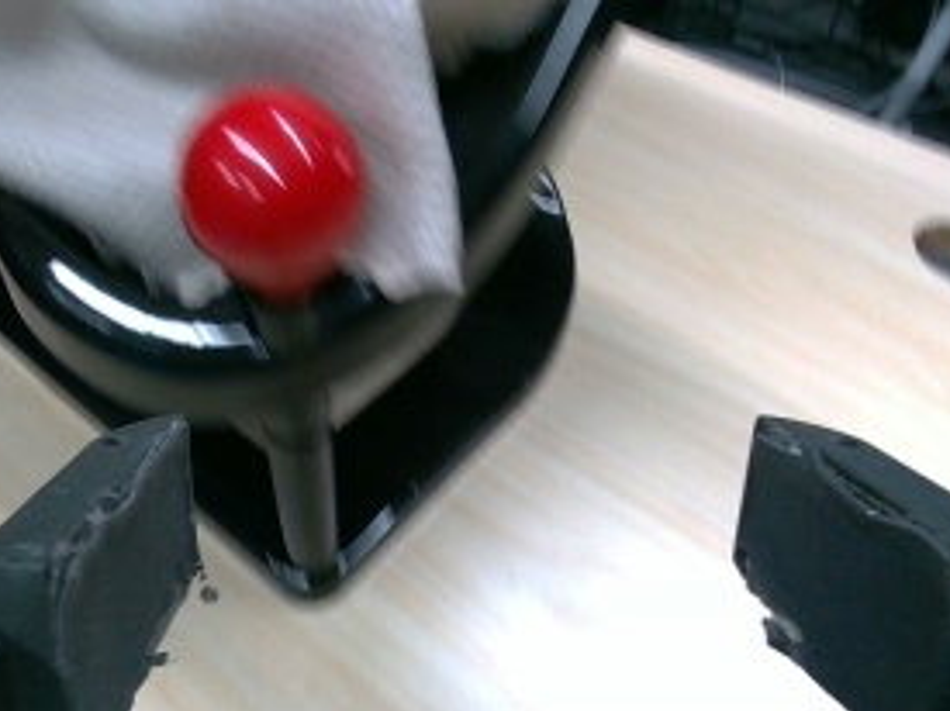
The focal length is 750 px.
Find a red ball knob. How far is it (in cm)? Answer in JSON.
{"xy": [274, 167], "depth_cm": 11.0}
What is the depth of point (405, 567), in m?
0.235
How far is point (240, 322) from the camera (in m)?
0.148
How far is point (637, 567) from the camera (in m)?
0.238
